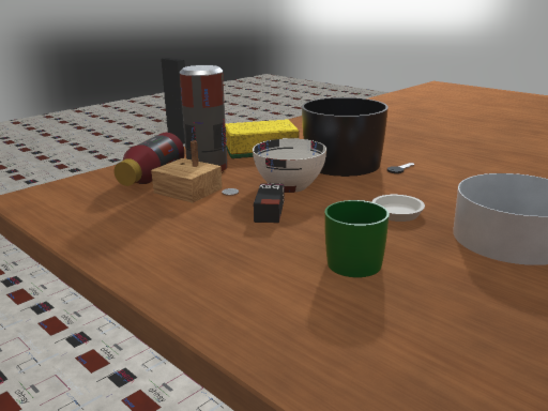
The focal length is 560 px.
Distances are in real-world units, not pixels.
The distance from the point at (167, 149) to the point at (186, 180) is 95 mm.
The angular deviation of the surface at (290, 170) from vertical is 13°.
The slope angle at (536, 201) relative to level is 90°.
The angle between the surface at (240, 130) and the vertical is 88°.
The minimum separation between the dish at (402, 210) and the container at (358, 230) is 75 mm.
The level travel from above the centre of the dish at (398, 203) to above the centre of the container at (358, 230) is 128 mm.
